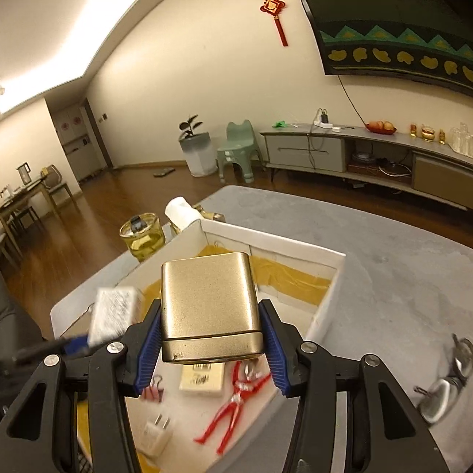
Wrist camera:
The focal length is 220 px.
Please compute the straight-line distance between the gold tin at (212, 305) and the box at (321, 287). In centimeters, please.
20.4 cm
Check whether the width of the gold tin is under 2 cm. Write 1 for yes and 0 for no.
0
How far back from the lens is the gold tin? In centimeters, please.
9.9 cm
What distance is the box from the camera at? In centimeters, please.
25.0 cm
